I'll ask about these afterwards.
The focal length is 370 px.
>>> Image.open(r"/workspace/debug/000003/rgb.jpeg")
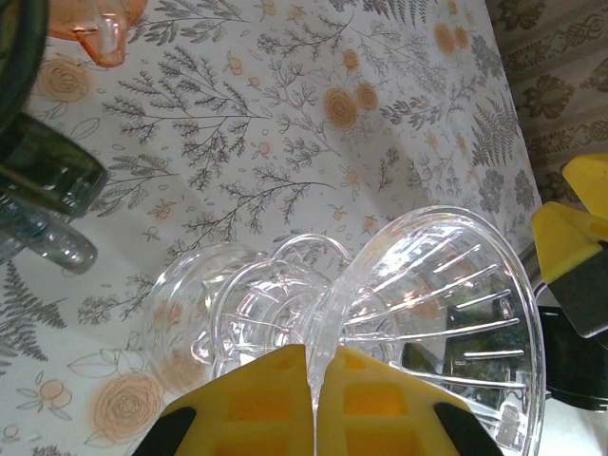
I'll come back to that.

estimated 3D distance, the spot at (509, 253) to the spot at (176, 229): 0.202 m
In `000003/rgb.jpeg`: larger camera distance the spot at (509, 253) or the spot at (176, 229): the spot at (176, 229)
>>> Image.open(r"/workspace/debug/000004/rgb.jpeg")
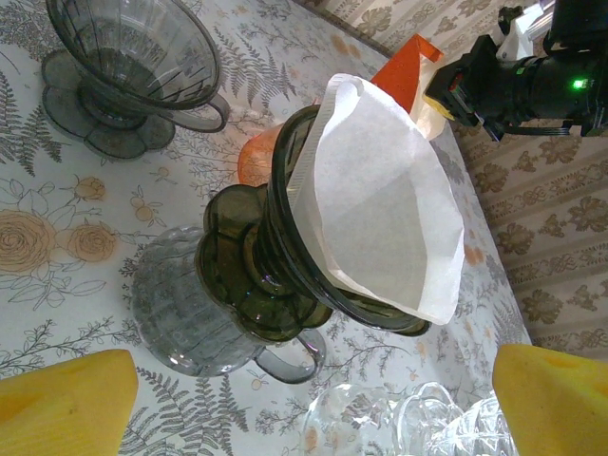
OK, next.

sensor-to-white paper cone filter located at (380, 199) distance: 0.200 m
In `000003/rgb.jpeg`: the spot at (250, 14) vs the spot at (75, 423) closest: the spot at (75, 423)
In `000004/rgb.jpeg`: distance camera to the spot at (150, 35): 0.266 m
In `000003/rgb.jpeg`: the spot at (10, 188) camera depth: 0.079 m
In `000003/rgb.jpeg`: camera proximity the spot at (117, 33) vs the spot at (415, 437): the spot at (415, 437)
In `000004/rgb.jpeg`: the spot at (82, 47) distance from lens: 0.241 m
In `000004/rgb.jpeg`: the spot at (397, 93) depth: 0.474 m
